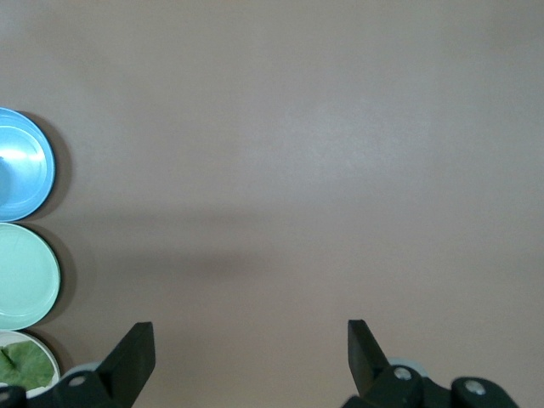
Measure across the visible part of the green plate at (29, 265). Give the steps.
Actual size ≈ 17.0 cm
Edge pixels: (30, 231), (30, 325)
Size in pixels = 325 - 231 = 94 px
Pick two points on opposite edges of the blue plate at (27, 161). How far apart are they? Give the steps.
Actual size ≈ 16.7 cm
Edge pixels: (27, 118), (27, 215)
Size in pixels = 215 - 118 = 97 px
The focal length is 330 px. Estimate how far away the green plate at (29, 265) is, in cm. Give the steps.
Distance from the camera = focal length · actual size / size in pixels = 330 · 17.0 / 94 = 59.7 cm
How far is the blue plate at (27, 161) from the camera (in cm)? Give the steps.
Distance from the camera = focal length · actual size / size in pixels = 330 · 16.7 / 97 = 56.8 cm
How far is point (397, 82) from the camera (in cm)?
55.7
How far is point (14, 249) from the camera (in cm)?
59.0
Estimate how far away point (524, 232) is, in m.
0.58
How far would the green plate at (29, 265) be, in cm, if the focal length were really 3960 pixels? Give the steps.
Distance from the camera = focal length · actual size / size in pixels = 3960 · 17.0 / 94 = 716.2 cm
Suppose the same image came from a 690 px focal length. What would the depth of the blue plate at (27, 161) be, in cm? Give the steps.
Distance from the camera = focal length · actual size / size in pixels = 690 · 16.7 / 97 = 118.8 cm
